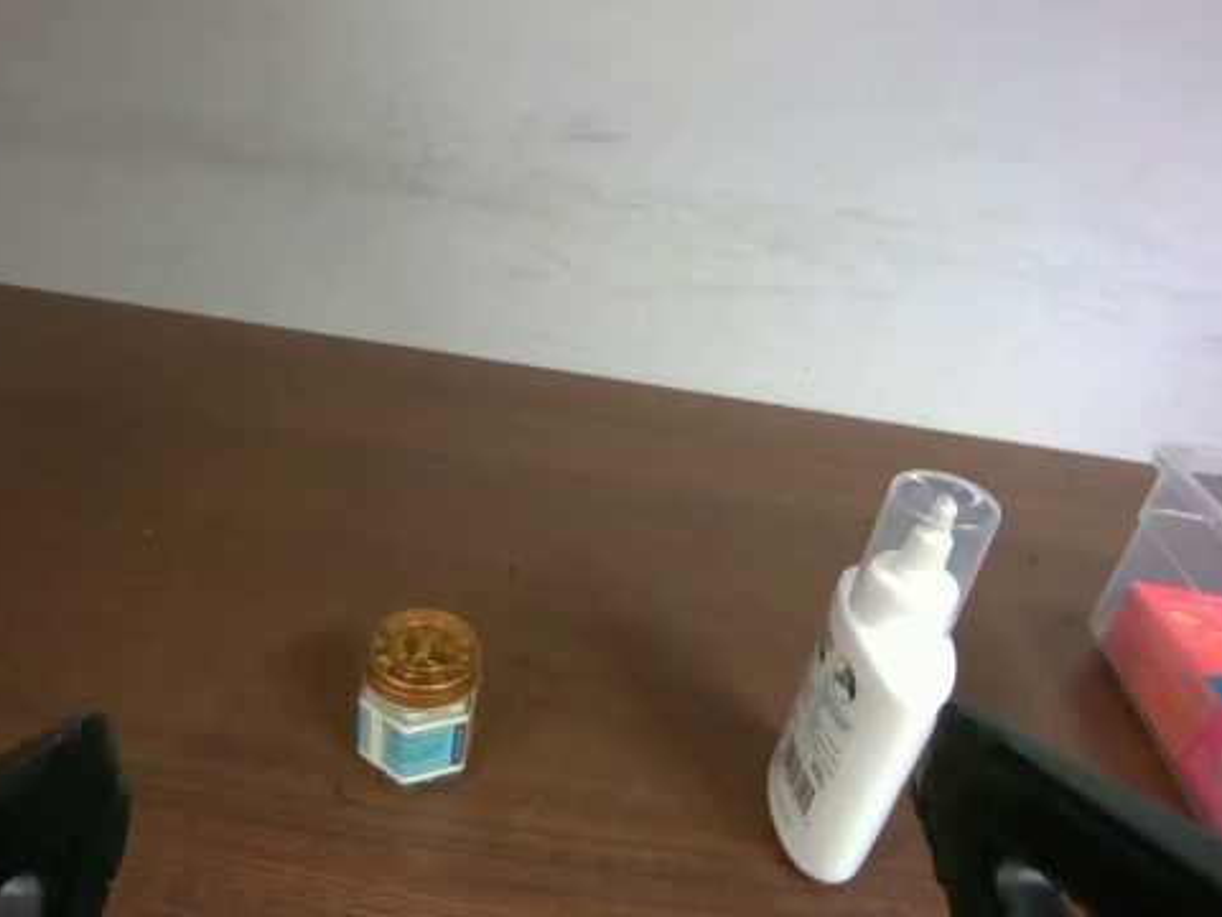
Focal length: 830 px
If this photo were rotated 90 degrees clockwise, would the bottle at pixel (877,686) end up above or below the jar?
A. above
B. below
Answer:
B
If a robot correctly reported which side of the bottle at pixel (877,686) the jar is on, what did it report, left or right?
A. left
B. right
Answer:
A
